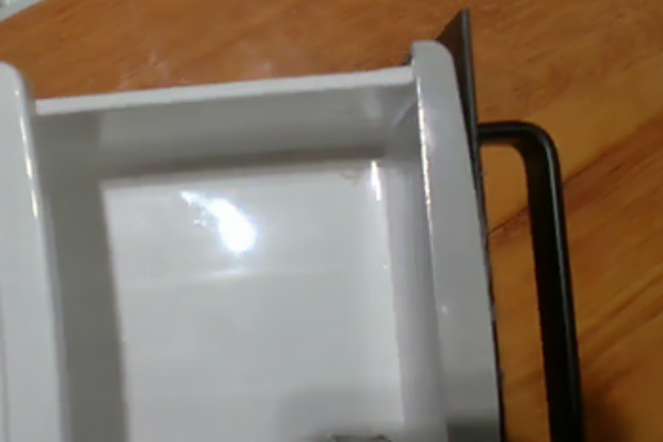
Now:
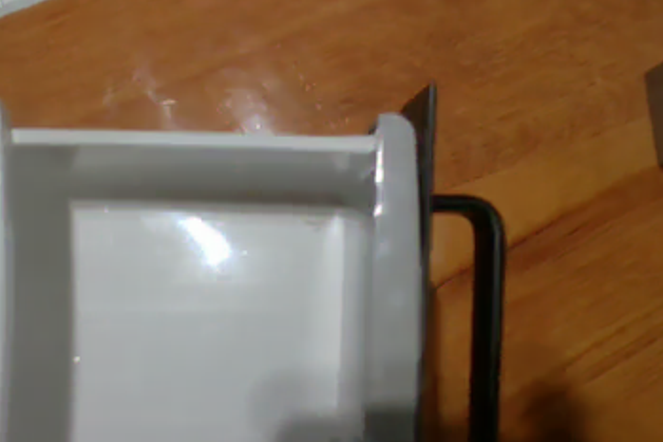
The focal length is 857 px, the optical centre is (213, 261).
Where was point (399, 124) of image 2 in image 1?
[436, 50]
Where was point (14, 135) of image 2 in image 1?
[38, 107]
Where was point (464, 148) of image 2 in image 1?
[494, 96]
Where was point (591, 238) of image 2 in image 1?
[636, 173]
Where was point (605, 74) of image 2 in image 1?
[632, 4]
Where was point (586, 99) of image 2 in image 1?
[615, 32]
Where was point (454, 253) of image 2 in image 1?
[495, 203]
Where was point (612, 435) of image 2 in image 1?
out of view
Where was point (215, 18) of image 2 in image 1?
out of view
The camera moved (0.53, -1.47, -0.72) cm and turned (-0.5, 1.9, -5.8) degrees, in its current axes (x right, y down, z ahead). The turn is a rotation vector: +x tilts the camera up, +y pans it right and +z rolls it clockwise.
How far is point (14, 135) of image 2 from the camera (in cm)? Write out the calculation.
Match in image 1: (38, 107)
Lens distortion: small
Corrected for the turn = (38, 107) rotated by (0.5, -1.9, 5.8) degrees = (25, 80)
Parallax in y = 80 - 135 = -55 px
Pixels from centre = 80 - 261 = -181 px
Depth = (focal length · move down - pixels from centre · move ahead) / parallax = (857 · (-1.47) - (-181) · (-0.72)) / (-55) = (-1259.79 - 130.32) / (-55) = -1390.11 / (-55) = 25.3 cm
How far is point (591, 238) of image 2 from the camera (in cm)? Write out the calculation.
Match in image 1: (636, 173)
Lens distortion: small
Corrected for the turn = (636, 173) rotated by (0.5, -1.9, 5.8) degrees = (608, 208)
Parallax in y = 208 - 238 = -30 px
Pixels from centre = 208 - 261 = -53 px
Depth = (focal length · move down - pixels from centre · move ahead) / parallax = (857 · (-1.47) - (-53) · (-0.72)) / (-30) = (-1259.79 - 38.16) / (-30) = -1297.95 / (-30) = 43.3 cm
